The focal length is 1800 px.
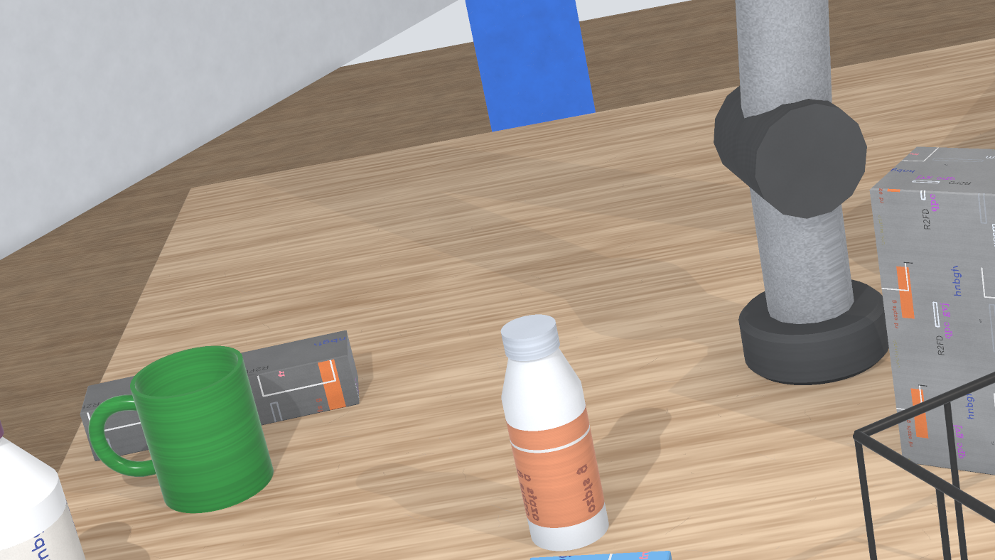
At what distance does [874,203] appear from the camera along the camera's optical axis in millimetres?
951

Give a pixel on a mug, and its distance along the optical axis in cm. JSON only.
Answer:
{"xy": [193, 430], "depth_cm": 109.7}

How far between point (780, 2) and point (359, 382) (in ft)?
1.334

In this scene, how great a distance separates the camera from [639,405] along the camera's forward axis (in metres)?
1.138

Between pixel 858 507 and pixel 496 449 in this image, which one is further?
pixel 496 449

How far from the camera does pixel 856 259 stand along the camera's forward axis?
1281mm

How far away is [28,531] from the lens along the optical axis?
93.1 centimetres

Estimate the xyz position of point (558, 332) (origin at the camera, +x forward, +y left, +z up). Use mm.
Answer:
(1264, -43, -37)

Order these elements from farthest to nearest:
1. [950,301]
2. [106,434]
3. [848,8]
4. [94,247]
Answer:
[848,8] → [94,247] → [106,434] → [950,301]

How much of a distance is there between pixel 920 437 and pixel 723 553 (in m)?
0.133

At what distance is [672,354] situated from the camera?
3.928 feet

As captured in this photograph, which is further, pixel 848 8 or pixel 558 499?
pixel 848 8

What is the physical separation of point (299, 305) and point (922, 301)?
0.588m

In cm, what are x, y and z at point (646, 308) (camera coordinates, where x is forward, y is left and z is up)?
(127.4, -10.5, -2.0)

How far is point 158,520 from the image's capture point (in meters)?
1.121

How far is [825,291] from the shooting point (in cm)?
111.1

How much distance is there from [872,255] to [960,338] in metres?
0.331

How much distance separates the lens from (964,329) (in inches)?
37.49
